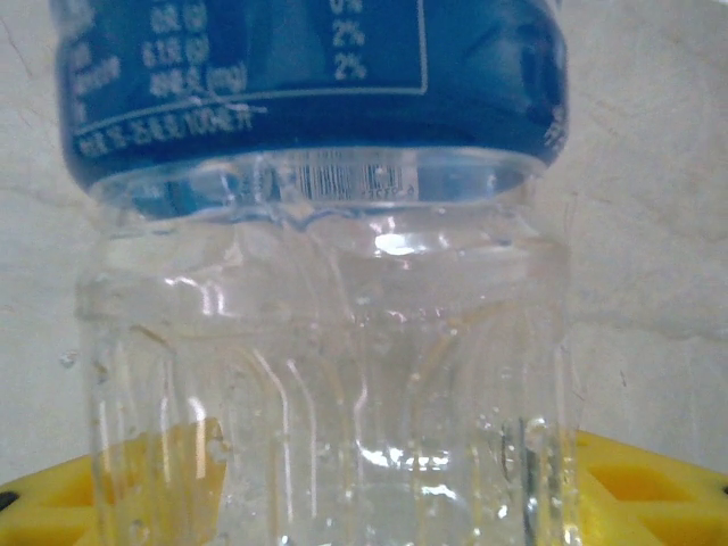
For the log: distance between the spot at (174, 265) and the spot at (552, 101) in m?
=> 0.139 m
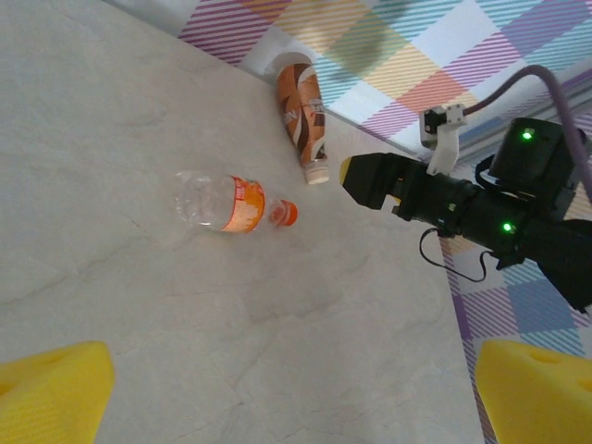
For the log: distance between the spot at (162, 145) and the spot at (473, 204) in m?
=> 0.322 m
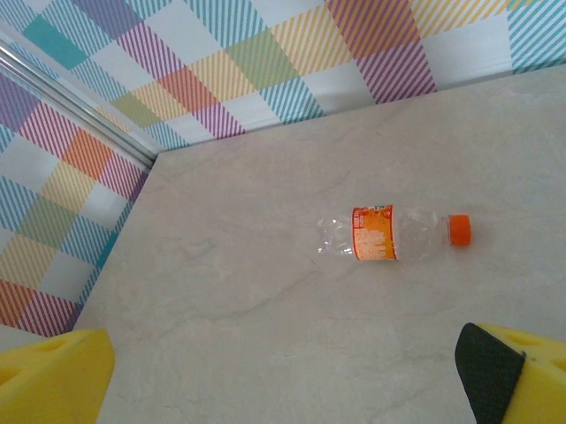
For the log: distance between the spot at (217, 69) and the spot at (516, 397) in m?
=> 0.579 m
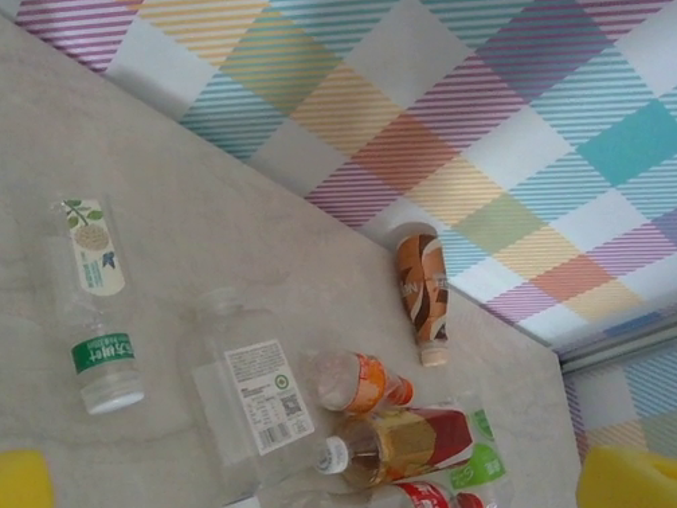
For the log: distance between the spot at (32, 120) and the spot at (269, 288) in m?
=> 0.265 m
